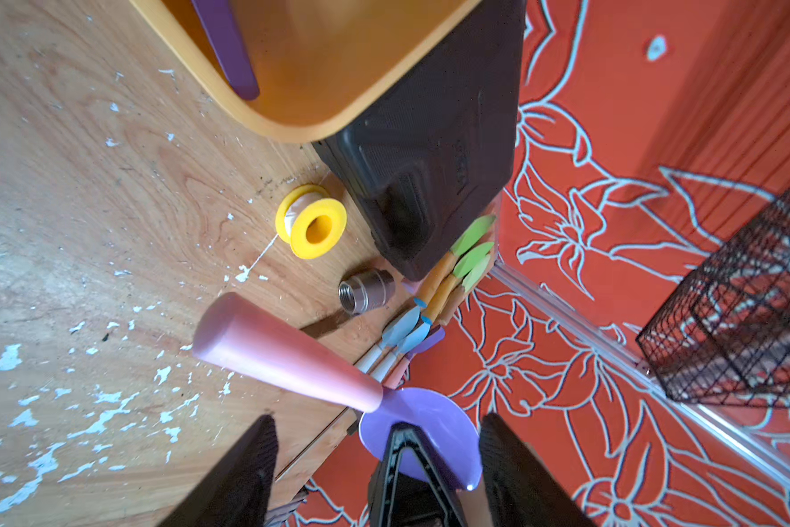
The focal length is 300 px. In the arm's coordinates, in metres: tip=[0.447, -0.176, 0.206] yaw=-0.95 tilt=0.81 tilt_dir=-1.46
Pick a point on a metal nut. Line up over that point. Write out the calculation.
Metal nut: at (366, 291)
Where the gripper would land: (176, 174)
Offset right in the image ≈ 0.115 m
Offset up in the image ≈ -0.176 m
Image right, in the arm's axes = (cos(yaw), sin(yaw)) = (cos(-0.95), sin(-0.95)) = (0.582, -0.813)
Image up, in the arm's axes = (-sin(yaw), cos(yaw)) = (0.813, 0.582)
Move = offset right * image right + offset up * image up = 0.115 * (0.582, -0.813) + (-0.176) * (0.813, 0.582) = (-0.076, -0.196) m
New position = tip + move = (0.447, -0.176) + (-0.076, -0.196) = (0.371, -0.372) m
Distance to move = sqrt((-0.076)^2 + (-0.196)^2) = 0.210 m
Lined up before the move (within 0.02 m)? 0.210 >= 0.02, so no
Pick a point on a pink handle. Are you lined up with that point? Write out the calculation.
Pink handle: at (286, 356)
Where the gripper would land: (176, 174)
Offset right in the image ≈ -0.007 m, after correcting for the viewing angle (in raw pixels, the point is right of the landing spot)
Offset up in the image ≈ -0.025 m
Image right, in the arm's axes = (cos(yaw), sin(yaw)) = (cos(-0.95), sin(-0.95)) = (0.582, -0.813)
Image up, in the arm's axes = (-sin(yaw), cos(yaw)) = (0.813, 0.582)
Move = offset right * image right + offset up * image up = -0.007 * (0.582, -0.813) + (-0.025) * (0.813, 0.582) = (-0.024, -0.009) m
New position = tip + move = (0.447, -0.176) + (-0.024, -0.009) = (0.423, -0.185) m
Distance to move = sqrt((-0.024)^2 + (-0.009)^2) = 0.026 m
Lined up (within 0.02 m)? 0.026 >= 0.02, so no
